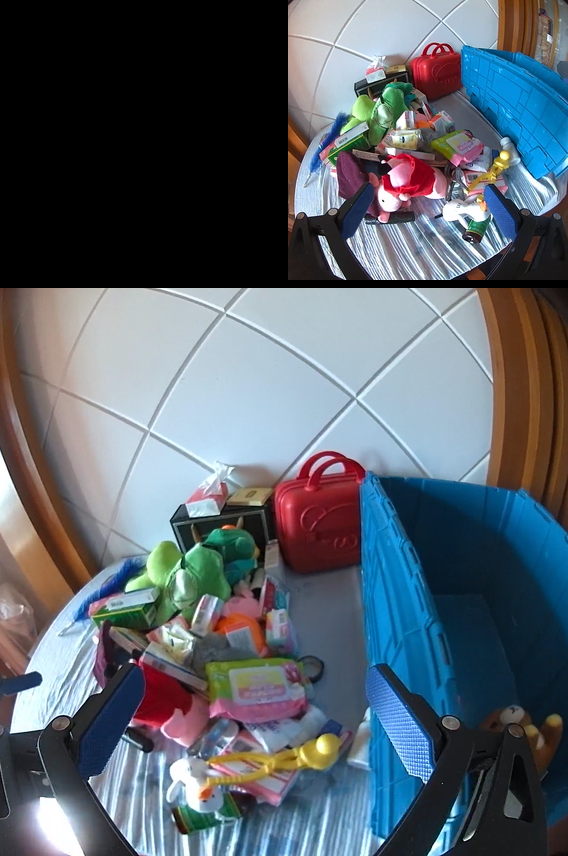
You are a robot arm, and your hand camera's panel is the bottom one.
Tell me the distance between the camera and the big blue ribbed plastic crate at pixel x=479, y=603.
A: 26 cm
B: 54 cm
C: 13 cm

B

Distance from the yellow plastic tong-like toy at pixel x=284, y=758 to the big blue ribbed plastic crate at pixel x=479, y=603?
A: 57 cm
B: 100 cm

A

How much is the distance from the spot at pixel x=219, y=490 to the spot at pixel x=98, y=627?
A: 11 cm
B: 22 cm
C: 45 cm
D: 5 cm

C

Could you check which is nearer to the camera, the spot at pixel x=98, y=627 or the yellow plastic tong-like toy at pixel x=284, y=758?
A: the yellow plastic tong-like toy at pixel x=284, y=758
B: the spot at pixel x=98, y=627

A

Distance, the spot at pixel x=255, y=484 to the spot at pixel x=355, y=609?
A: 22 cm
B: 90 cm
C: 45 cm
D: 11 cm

C

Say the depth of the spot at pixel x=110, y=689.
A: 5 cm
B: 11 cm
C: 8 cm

C

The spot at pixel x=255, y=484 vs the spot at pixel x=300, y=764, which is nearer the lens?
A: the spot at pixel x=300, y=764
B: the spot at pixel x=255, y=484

A

